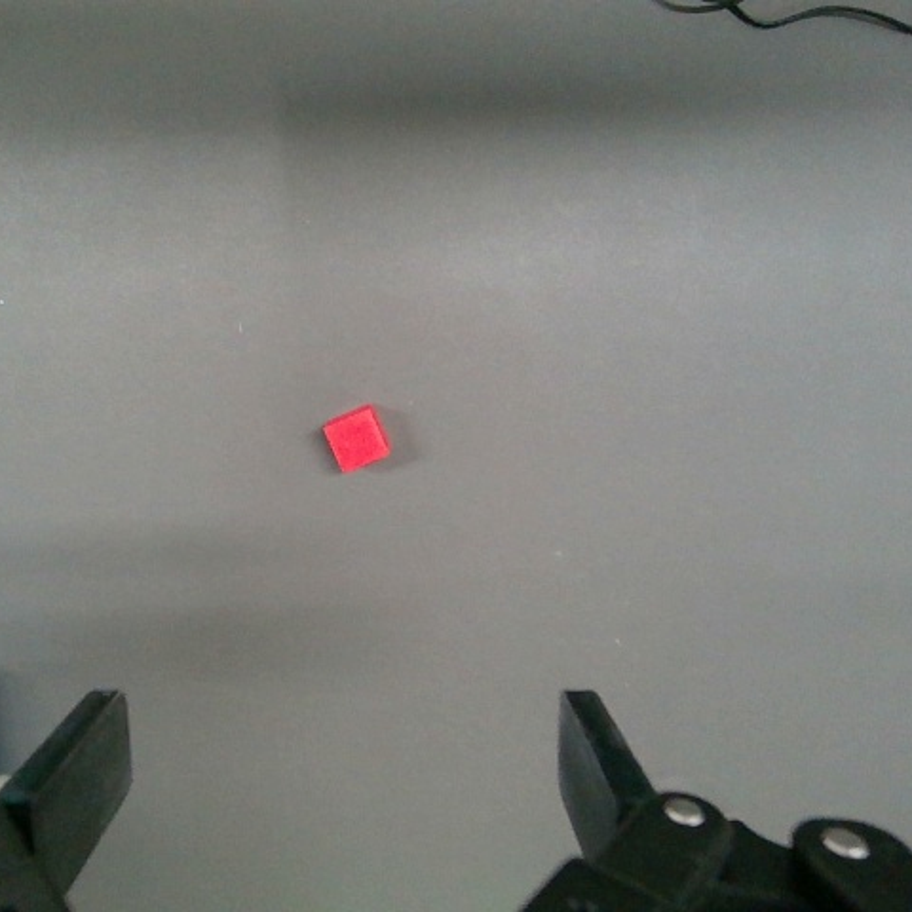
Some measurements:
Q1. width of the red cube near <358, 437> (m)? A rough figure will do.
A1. Roughly 0.04 m

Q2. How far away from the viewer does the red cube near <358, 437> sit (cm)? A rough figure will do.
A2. Roughly 52 cm

